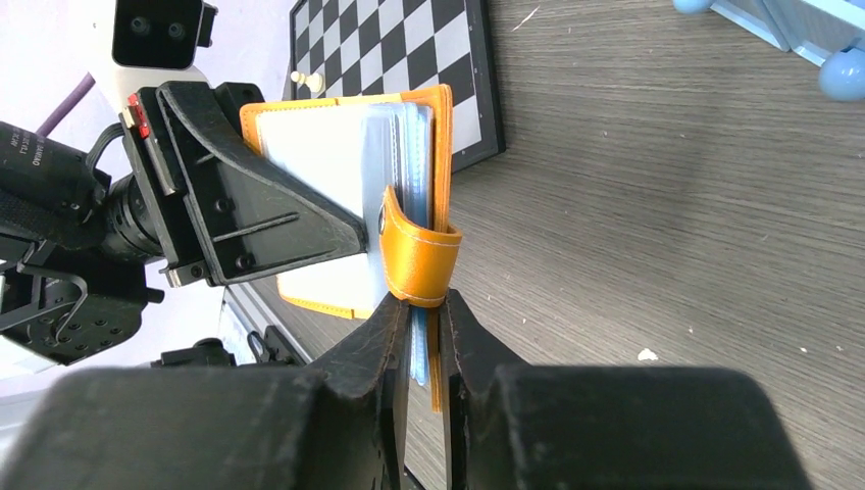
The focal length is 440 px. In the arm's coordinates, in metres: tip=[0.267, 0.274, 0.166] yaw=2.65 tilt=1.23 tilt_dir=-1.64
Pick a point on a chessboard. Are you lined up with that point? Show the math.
Chessboard: at (386, 46)
Going straight down, the gripper lands at: (630, 305)
Gap right in the picture ≈ -0.199 m
Gap up in the picture ≈ 0.240 m
Picture right, in the arm's axes = (cos(yaw), sin(yaw)) = (cos(2.65), sin(2.65)) = (-0.882, 0.472)
Picture up, in the arm's axes = (-sin(yaw), cos(yaw)) = (-0.472, -0.882)
Move = gap right × picture right + gap up × picture up = -0.199 × (-0.882, 0.472) + 0.240 × (-0.472, -0.882) = (0.062, -0.306) m
New position = tip + move = (0.267, 0.274) + (0.062, -0.306) = (0.329, -0.032) m
Distance to move = √(0.062² + (-0.306)²) = 0.312 m
Lined up (within 0.02 m)? 0.312 ≥ 0.02, so no
